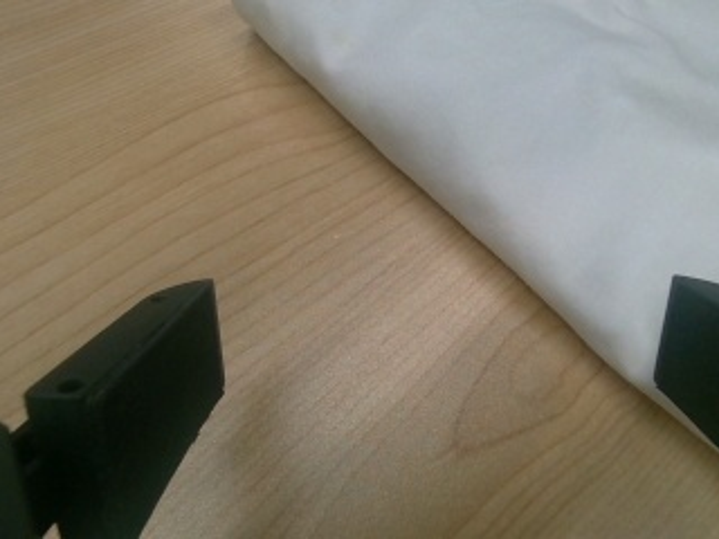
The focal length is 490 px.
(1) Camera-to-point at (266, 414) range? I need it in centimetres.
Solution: about 11.7 cm
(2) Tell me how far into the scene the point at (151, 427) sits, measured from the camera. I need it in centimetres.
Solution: about 7.2 cm
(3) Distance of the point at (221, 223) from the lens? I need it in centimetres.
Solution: about 14.3 cm
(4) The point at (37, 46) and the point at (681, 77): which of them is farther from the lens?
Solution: the point at (37, 46)
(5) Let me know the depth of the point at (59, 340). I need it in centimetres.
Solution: about 12.7 cm
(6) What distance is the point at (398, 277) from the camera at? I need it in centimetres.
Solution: about 13.3 cm
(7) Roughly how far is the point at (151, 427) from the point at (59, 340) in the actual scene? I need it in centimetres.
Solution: about 7.2 cm
